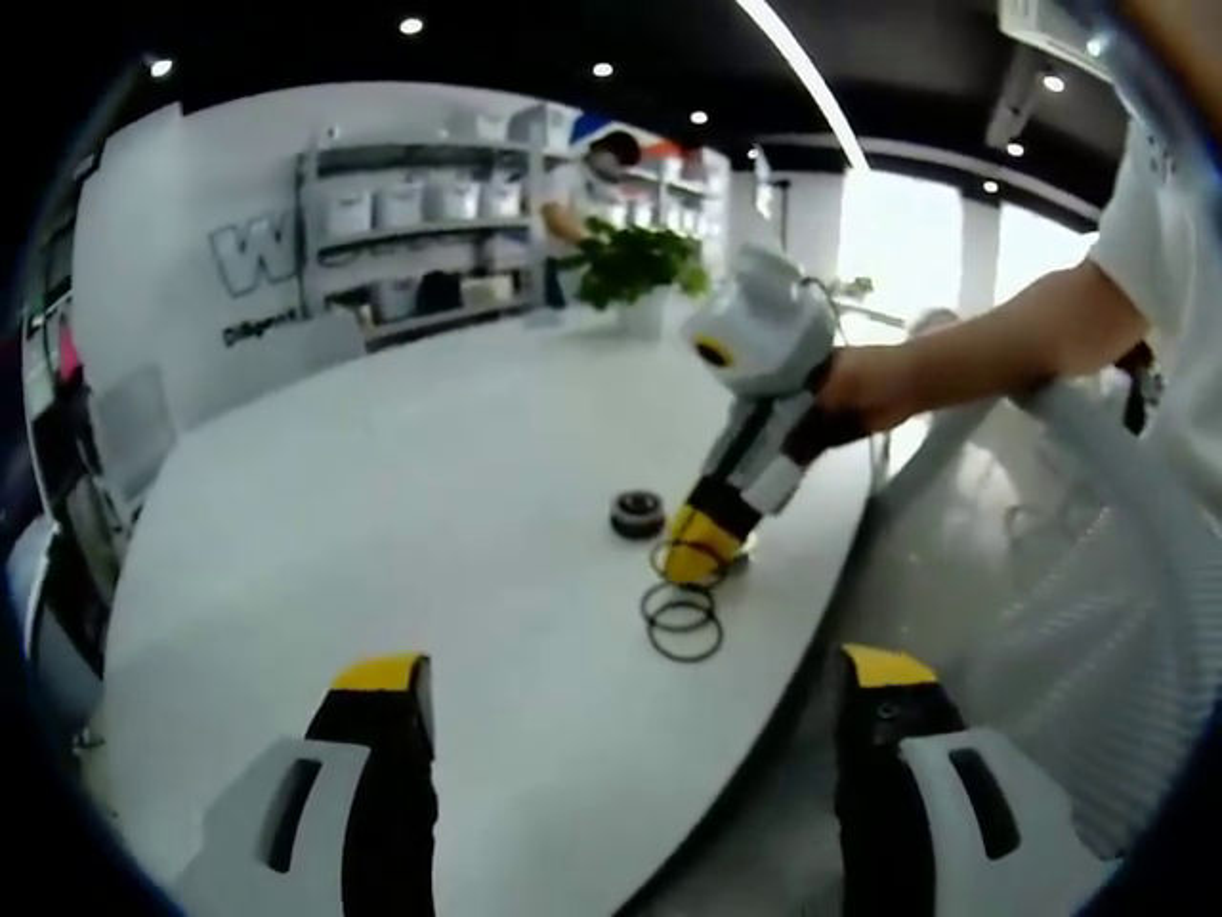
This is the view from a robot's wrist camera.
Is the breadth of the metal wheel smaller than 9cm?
Yes.
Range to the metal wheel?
The camera is 29.7cm from the metal wheel.
